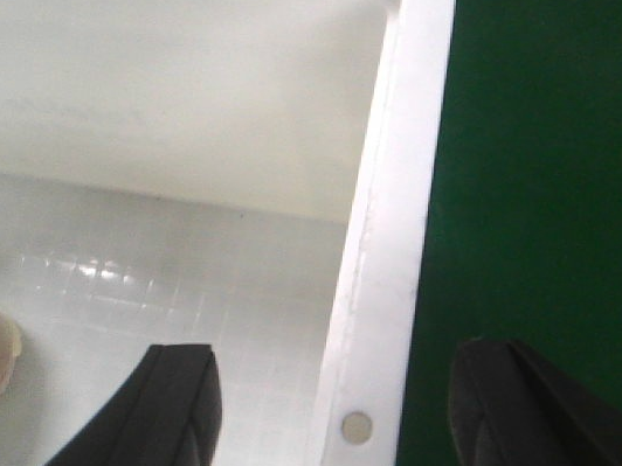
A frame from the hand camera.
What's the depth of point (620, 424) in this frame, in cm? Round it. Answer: It's 8 cm away.
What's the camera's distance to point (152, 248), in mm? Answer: 358 mm or so.
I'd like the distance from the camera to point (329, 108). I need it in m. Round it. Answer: Estimated at 0.24 m.
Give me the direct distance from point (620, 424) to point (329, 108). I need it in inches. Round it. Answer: ~7 in
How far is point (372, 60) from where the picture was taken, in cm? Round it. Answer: 21 cm.
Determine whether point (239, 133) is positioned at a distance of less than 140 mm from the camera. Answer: no
